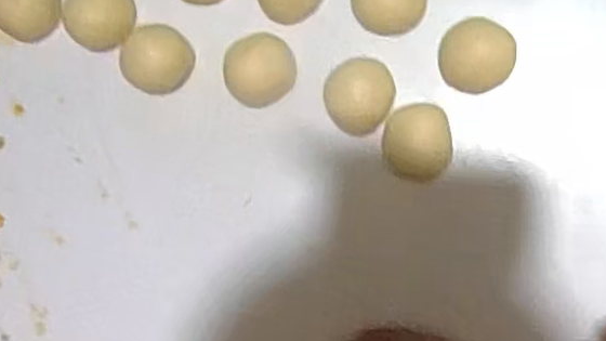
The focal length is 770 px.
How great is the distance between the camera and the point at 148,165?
512mm

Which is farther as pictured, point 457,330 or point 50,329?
point 50,329

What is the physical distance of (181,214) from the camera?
510 millimetres

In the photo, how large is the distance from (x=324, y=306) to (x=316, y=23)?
0.18 metres

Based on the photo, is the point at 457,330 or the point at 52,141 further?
the point at 52,141

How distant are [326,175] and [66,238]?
0.587 feet

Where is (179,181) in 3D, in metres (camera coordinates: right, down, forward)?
(-0.080, 0.006, 0.509)

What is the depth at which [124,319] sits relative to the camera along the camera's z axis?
51.8cm

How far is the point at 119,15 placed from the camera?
494mm

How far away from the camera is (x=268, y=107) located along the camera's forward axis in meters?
0.49

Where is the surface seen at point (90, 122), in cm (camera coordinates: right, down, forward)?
(-13.9, -3.3, 51.6)

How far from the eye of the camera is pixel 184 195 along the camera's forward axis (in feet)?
1.67

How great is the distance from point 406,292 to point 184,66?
0.661 feet

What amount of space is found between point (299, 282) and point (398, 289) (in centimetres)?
6.5

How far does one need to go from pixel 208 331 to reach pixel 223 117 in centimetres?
13.8

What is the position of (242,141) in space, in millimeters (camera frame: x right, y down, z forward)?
(-38, -20, 499)

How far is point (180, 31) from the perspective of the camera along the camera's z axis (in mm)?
495

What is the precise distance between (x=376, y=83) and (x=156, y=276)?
19.2 centimetres

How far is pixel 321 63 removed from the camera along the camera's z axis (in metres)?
0.49

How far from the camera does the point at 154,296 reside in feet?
1.70
